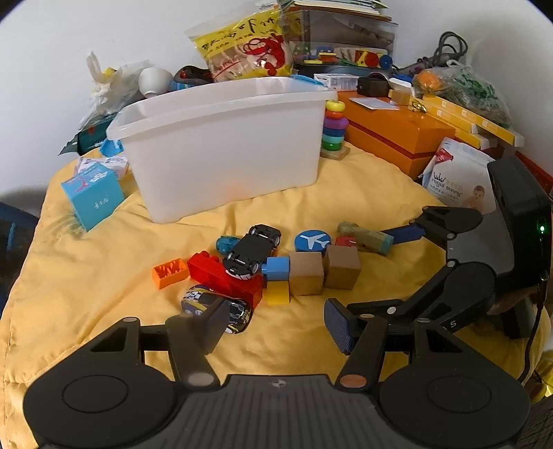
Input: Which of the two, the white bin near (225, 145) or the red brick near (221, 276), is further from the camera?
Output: The white bin.
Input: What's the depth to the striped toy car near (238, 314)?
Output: 197 mm.
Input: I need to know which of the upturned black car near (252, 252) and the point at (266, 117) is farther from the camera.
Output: The point at (266, 117).
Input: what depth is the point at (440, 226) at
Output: 213 mm.
